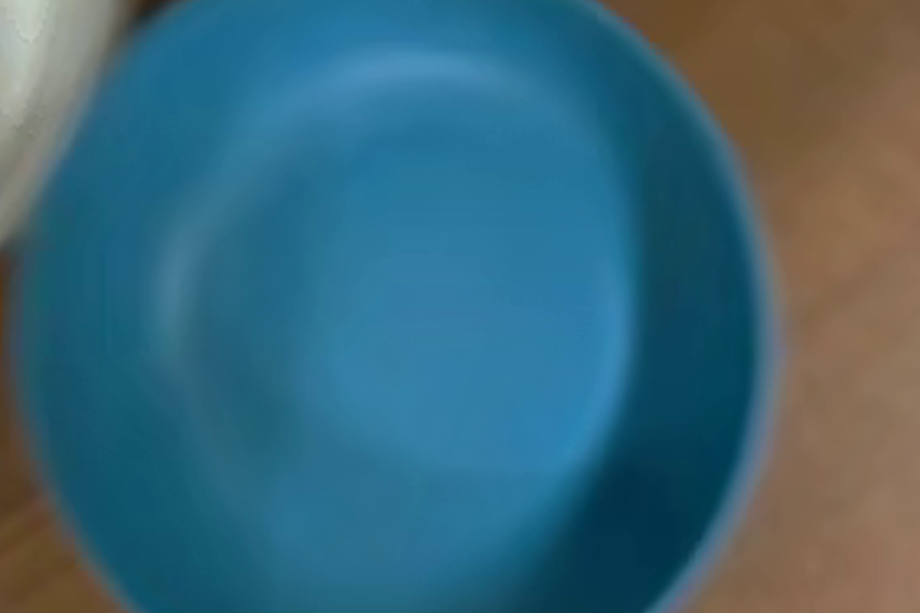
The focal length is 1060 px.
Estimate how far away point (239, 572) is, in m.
0.32
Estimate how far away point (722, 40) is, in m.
0.30
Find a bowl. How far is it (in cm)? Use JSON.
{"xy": [396, 337], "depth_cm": 31.8}
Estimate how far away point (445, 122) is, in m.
0.31
